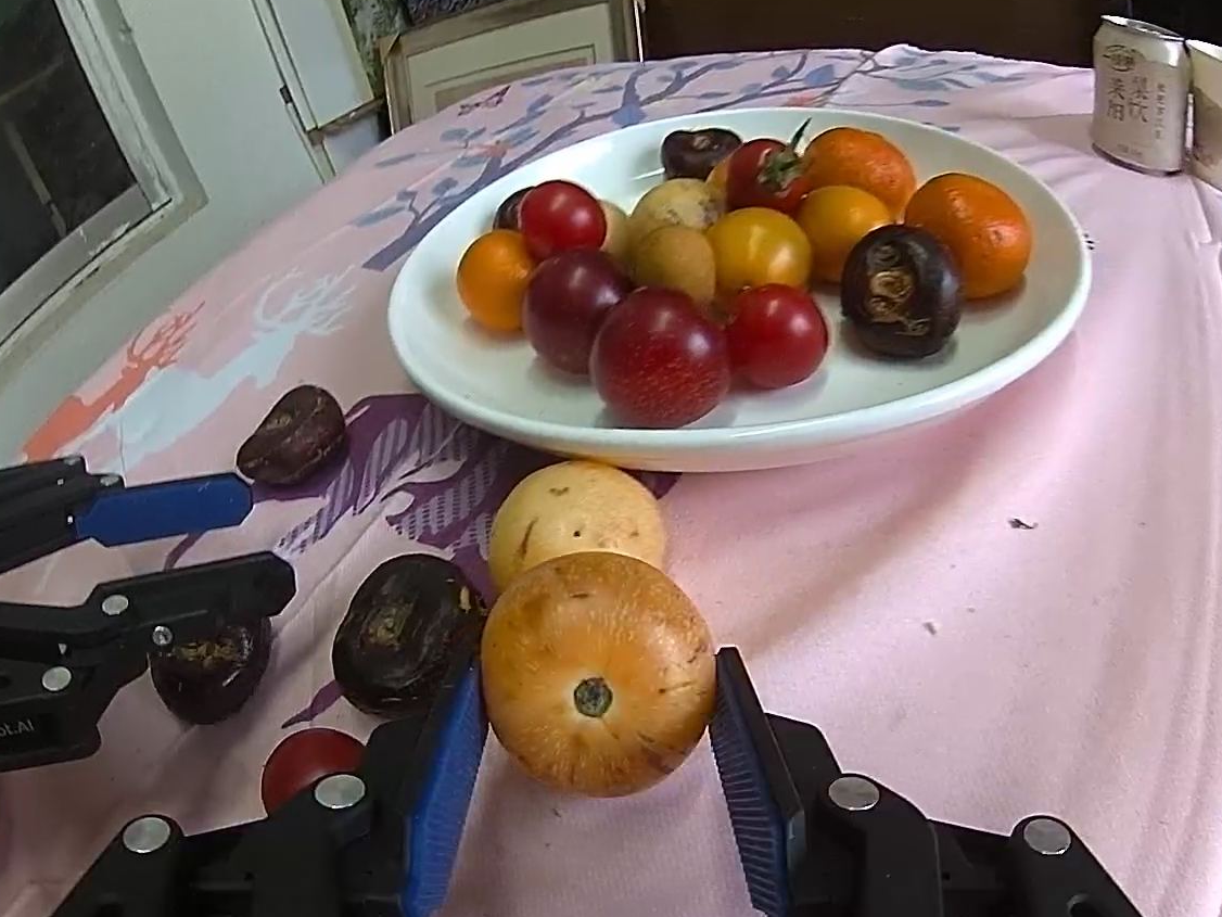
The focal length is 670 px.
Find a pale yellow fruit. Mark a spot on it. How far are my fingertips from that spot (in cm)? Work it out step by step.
Where the fingertips would meet: at (606, 682), depth ≈ 12.9 cm
Pale yellow fruit: at (581, 505), depth ≈ 14.8 cm
Forward = object depth - fingertip depth = 14.8 - 12.9 = 1.9 cm
Right of the fingertips ≈ -0.5 cm
Down from the fingertips ≈ -3.5 cm
Distance = √(forward² + right² + down²) = √(1.9² + (-0.5)² + (-3.5)²) = 4.0 cm
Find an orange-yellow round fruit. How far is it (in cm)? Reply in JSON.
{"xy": [972, 216], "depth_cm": 17.5}
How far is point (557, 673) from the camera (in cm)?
10.4
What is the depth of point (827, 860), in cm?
6.9
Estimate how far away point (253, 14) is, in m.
1.009
